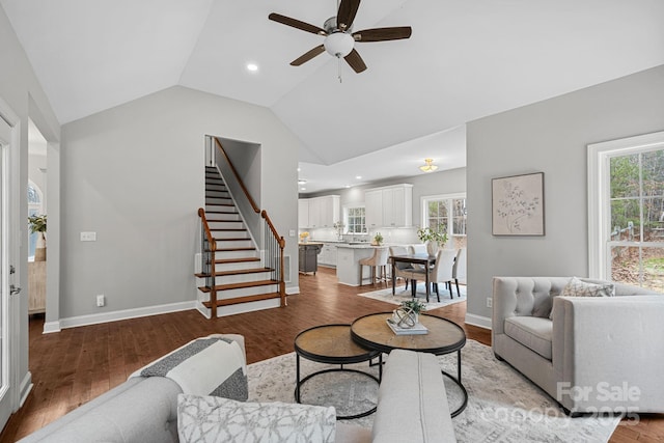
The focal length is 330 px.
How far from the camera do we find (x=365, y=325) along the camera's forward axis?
2.63 metres

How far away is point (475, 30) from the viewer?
315cm

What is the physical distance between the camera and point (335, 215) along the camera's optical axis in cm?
1113

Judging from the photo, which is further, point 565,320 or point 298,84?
point 298,84

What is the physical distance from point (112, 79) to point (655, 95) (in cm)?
512

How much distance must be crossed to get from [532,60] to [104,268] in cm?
558

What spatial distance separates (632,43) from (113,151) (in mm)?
5753

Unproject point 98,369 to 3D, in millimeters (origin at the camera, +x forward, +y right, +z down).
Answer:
(2928, -2082, 1320)

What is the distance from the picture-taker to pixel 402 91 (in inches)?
169

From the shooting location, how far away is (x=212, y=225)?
6098 millimetres

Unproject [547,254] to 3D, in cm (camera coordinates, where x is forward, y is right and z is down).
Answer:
(352, 230, 36)

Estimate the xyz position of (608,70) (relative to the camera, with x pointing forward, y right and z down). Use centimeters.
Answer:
(298, 250, -137)

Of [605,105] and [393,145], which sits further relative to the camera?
[393,145]

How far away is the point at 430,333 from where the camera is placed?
245cm

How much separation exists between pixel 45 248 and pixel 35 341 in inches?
62.2

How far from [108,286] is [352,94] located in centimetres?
425

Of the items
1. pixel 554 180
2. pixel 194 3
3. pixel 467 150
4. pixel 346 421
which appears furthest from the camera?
pixel 467 150

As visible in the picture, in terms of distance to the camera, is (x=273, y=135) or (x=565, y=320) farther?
(x=273, y=135)

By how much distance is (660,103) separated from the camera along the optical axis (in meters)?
2.79

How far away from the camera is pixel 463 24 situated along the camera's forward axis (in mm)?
3148

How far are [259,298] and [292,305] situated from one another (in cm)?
56

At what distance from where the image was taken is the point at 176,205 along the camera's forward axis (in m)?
4.97

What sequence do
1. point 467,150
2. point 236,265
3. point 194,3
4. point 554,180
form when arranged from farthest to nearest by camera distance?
point 236,265
point 467,150
point 554,180
point 194,3
